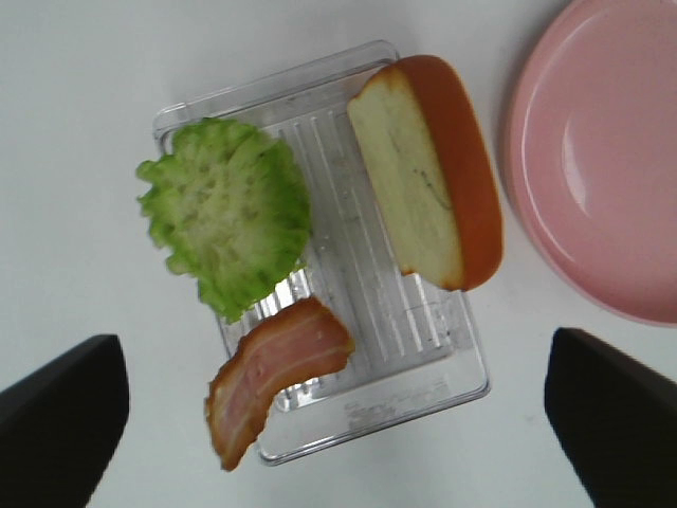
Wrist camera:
Operator: What's the z-distance of the spot at (672, 469) from the camera?
Robot: ~8.2 centimeters.
Operator: What's the z-distance of the spot at (308, 381) from the camera?
Robot: ~32.7 centimeters.
Operator: What's the z-distance of the spot at (571, 405) from the camera?
Robot: ~11.1 centimeters.
Operator: What's the z-distance of the spot at (394, 19) from the camera?
Robot: ~31.6 centimeters.
Operator: What's the z-distance of the spot at (156, 76) from the camera?
Robot: ~31.3 centimeters.
Operator: What's the z-distance of the spot at (59, 126) from the camera?
Robot: ~31.3 centimeters.
Operator: How far from the camera would you say the spot at (304, 73) is?
Robot: ~31.6 centimeters.
